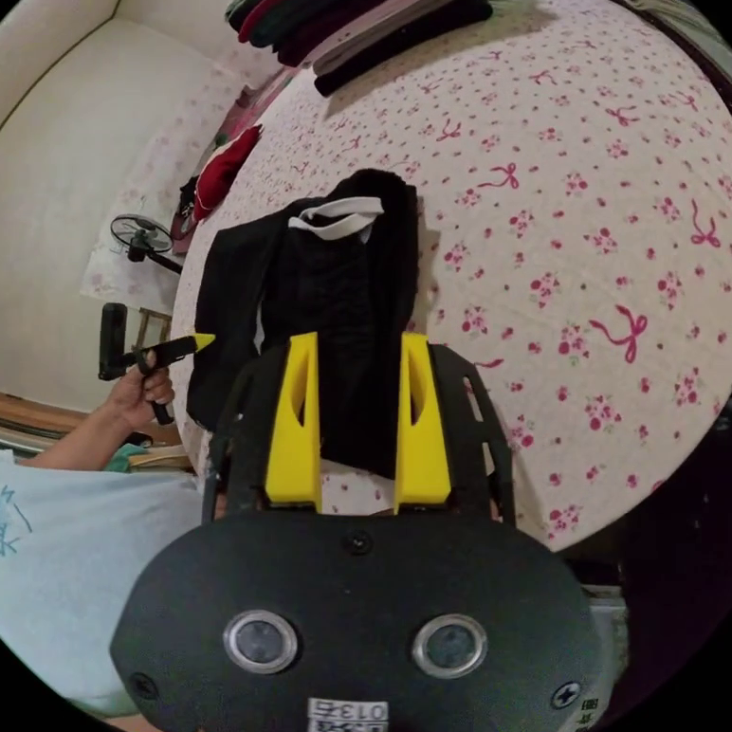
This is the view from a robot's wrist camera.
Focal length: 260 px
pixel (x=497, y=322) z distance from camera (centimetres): 16
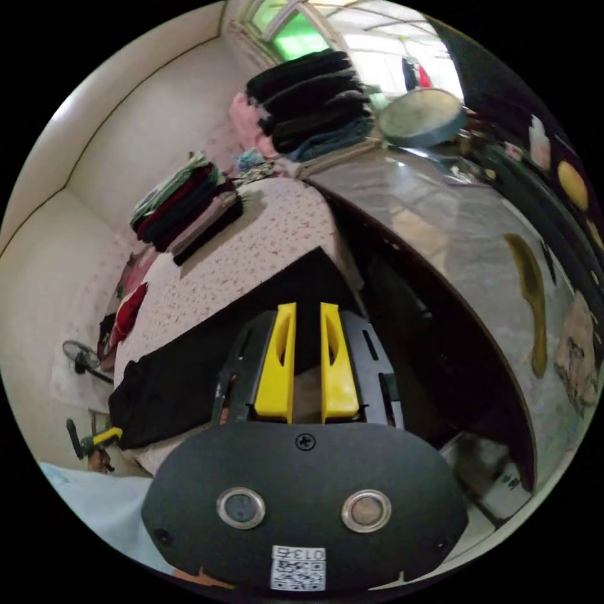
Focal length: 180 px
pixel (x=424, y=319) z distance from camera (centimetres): 61
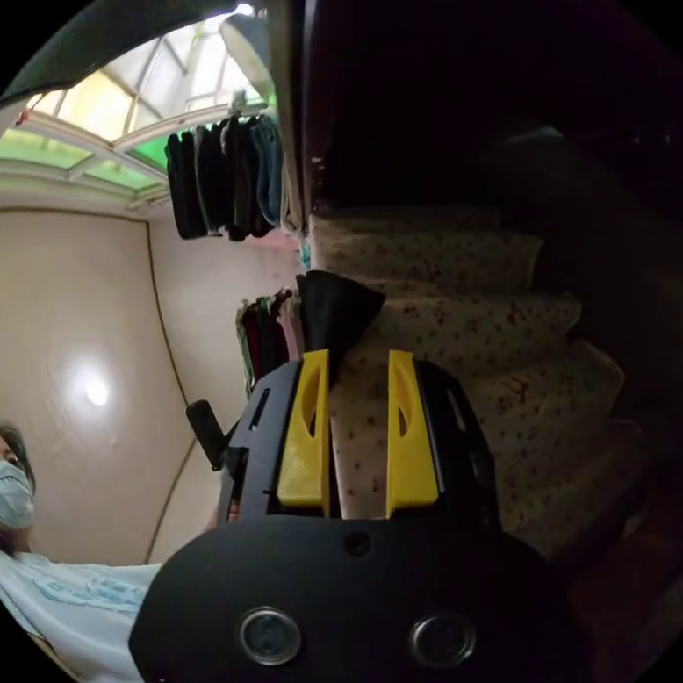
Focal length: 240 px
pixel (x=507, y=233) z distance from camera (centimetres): 47
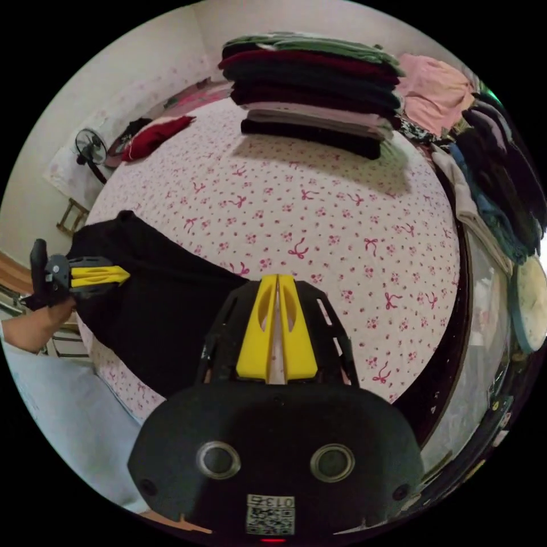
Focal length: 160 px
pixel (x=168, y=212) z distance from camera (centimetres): 31
